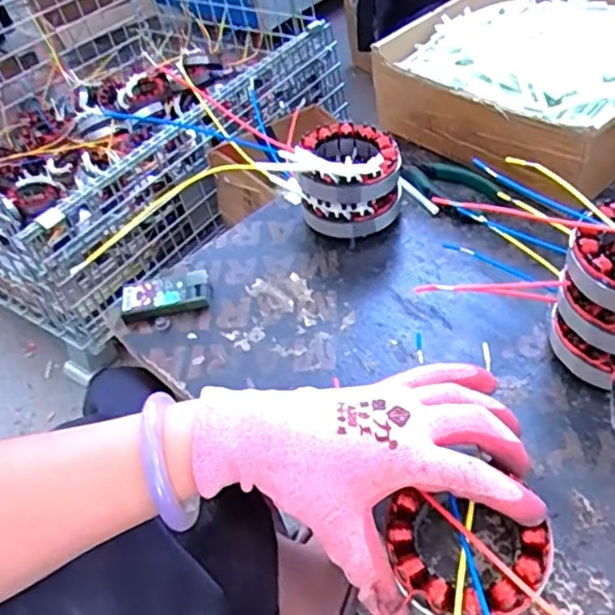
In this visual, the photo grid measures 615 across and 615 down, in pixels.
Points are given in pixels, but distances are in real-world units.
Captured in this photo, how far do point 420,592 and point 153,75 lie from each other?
4.035 feet

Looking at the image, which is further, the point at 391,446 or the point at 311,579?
the point at 311,579

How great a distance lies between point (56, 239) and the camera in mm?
1034

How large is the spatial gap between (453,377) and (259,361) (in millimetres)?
157

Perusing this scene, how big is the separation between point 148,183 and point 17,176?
352mm

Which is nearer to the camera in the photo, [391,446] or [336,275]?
[391,446]

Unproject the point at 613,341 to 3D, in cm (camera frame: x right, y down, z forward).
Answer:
(18.6, 2.1, 36.3)

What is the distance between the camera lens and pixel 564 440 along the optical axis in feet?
1.266

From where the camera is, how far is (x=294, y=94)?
4.316 ft

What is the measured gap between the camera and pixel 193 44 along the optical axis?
1.539 meters

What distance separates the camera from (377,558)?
1.053ft

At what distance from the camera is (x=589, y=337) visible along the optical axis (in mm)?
375

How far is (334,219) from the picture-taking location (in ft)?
1.699

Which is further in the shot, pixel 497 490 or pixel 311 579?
pixel 311 579

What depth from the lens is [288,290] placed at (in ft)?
1.667

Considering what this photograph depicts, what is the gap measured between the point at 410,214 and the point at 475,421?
25.8 centimetres

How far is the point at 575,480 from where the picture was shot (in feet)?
1.206

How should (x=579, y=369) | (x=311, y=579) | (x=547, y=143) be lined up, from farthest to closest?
(x=311, y=579) → (x=547, y=143) → (x=579, y=369)

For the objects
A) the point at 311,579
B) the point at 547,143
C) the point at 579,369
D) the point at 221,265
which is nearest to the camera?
the point at 579,369

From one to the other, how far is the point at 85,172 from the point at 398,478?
3.345 ft

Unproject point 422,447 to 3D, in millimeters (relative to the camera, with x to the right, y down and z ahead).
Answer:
(58, 70, 315)

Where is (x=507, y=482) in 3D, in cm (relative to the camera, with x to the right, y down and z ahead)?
(10.1, 8.8, 31.3)

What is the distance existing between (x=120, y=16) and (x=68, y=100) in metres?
0.406
